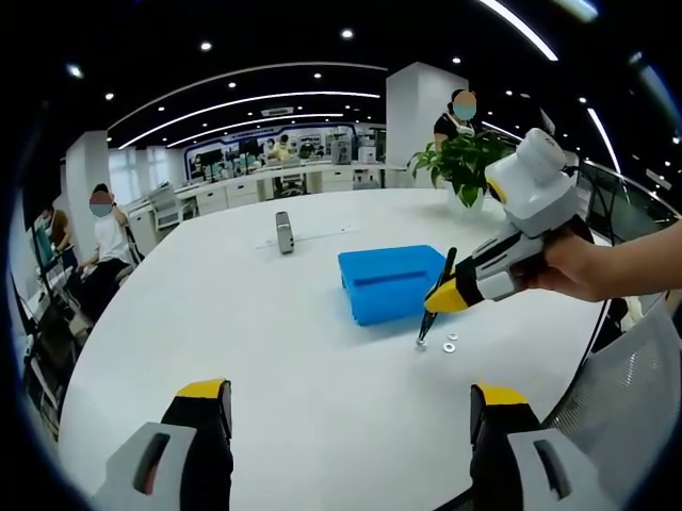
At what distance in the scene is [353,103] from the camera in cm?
407.7

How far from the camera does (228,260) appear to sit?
461 mm

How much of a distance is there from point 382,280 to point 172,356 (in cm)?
35.3

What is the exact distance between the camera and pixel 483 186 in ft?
1.908

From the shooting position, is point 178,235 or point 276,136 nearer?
point 178,235

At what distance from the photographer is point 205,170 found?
3.589m

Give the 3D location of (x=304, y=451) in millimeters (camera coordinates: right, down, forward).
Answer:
(-43, 156, 150)

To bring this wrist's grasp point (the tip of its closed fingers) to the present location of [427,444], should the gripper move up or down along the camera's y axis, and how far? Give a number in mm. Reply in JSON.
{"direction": "down", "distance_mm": 94}

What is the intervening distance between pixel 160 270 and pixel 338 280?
48.7 centimetres

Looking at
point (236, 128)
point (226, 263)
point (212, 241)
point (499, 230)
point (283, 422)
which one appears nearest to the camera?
point (283, 422)

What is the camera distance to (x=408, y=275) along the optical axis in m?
0.387

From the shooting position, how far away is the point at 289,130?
14.161ft

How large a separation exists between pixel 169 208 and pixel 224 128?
11.527ft

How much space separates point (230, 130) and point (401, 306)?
19.641ft

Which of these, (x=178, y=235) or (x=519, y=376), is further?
(x=178, y=235)

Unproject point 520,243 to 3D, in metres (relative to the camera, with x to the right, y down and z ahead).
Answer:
(0.139, -0.027, 0.147)

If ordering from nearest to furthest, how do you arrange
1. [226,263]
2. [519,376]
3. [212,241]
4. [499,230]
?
[519,376], [226,263], [212,241], [499,230]

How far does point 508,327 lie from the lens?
0.269 meters

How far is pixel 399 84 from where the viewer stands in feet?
7.491

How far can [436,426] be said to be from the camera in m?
0.167

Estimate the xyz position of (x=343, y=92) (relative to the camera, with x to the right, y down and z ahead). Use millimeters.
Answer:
(-185, -3580, 3294)

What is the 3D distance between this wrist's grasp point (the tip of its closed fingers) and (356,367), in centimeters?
12.6

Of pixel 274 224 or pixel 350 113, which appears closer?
pixel 274 224

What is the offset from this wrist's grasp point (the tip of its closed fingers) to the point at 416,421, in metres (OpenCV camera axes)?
(0.056, 0.080, 0.059)

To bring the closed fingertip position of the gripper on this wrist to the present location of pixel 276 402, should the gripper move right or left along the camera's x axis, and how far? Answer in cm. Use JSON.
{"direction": "left", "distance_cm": 8.1}

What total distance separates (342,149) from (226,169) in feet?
9.664

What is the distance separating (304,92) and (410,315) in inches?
183.50
